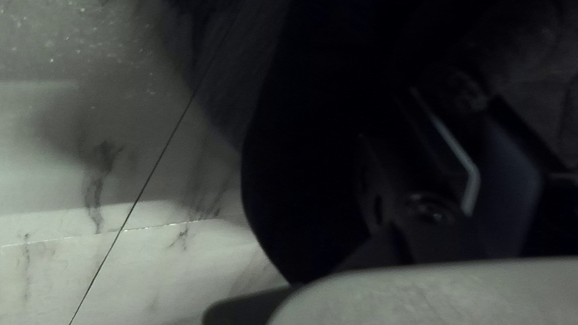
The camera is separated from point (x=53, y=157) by 9in.
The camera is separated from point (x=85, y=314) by 14in.
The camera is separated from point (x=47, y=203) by 10in.
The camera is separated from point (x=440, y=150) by 5in.
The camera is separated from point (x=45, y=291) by 13in.
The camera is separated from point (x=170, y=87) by 9in.
